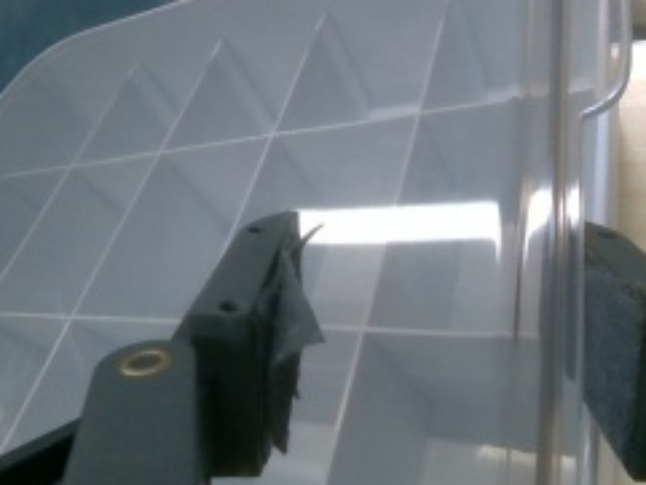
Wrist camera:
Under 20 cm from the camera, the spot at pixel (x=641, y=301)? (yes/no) yes
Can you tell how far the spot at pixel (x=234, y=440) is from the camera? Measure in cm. 7.7 cm
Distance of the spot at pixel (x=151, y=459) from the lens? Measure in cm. 5.5 cm
